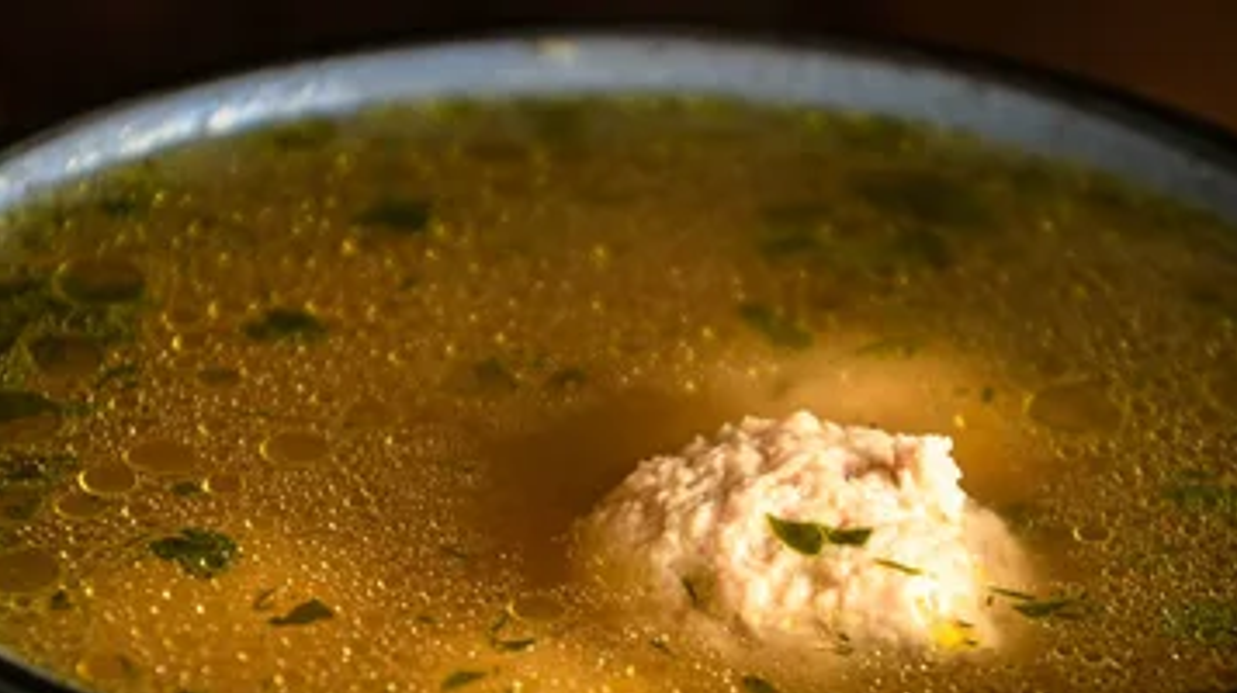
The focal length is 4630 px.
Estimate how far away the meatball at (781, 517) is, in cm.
39.9
